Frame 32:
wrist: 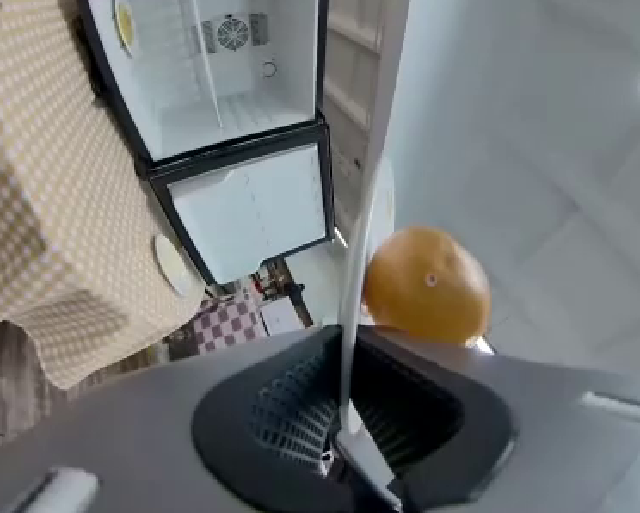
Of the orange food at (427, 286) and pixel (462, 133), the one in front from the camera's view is the orange food at (427, 286).
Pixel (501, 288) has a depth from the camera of one hundred twenty-four inches.
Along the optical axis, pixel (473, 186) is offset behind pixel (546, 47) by sixty-six inches.
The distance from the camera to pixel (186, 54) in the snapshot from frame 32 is twenty inches.
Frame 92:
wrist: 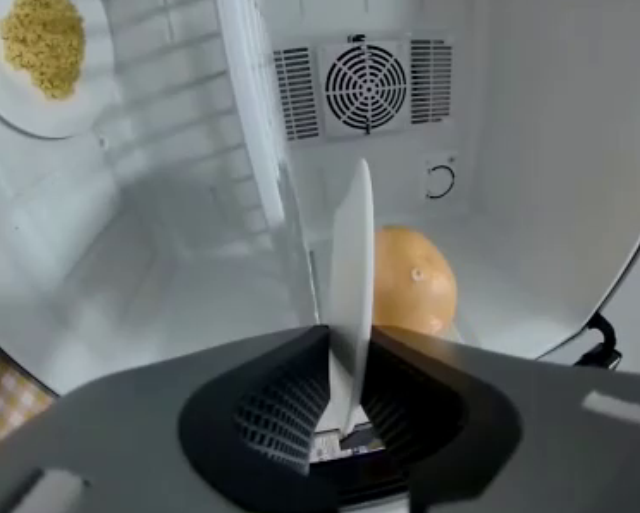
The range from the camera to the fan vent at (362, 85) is eight inches.
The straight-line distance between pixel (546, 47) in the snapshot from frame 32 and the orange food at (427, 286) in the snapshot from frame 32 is one hundred ten inches.
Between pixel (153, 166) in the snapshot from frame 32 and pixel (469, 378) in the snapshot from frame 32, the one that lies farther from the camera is pixel (153, 166) in the snapshot from frame 32.
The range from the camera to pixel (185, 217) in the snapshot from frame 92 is eleven inches.
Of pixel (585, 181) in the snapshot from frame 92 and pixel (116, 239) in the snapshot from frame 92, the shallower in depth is pixel (585, 181) in the snapshot from frame 92.
